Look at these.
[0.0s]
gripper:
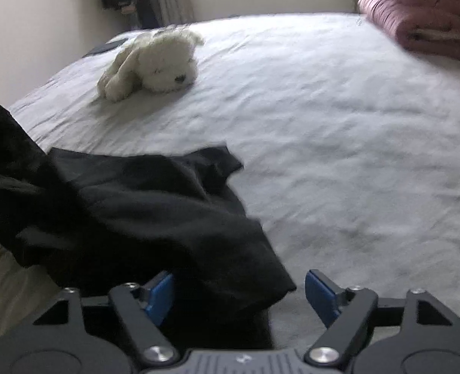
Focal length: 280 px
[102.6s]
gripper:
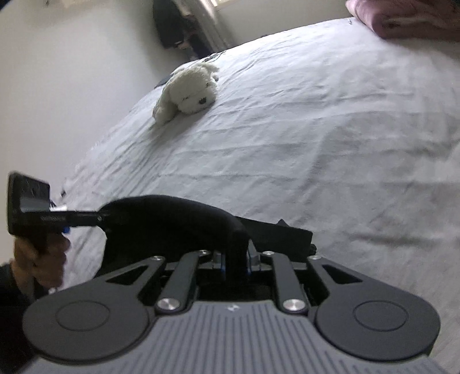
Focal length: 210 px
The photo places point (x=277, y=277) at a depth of 7.5 cm.
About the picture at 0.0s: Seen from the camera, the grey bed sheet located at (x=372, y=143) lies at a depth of 29.3 cm.
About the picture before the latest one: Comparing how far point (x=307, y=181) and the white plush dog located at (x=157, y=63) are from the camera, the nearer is point (x=307, y=181).
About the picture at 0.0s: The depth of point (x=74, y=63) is 98.4 cm.
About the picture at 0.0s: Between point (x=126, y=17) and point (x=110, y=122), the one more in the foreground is point (x=110, y=122).
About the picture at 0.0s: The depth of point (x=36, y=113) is 56.8 cm.
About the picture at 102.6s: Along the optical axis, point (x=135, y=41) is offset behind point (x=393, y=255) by 162.7 cm.
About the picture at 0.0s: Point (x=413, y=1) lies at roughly 55.2 cm from the camera.
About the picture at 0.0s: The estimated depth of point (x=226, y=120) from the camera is 36.6 cm.
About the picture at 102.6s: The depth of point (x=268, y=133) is 31.0 cm.
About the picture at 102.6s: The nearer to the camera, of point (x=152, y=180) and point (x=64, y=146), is point (x=152, y=180).
